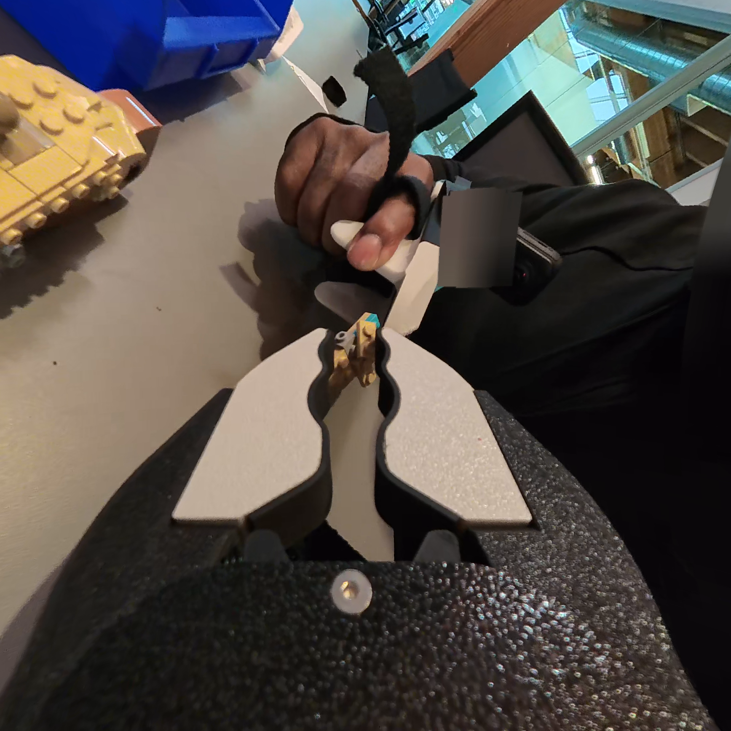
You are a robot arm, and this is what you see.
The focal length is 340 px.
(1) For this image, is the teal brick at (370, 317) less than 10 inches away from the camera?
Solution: Yes
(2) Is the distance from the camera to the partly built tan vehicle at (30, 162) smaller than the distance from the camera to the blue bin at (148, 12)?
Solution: Yes
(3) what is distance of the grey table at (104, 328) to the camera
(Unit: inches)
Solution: Around 5.3 inches
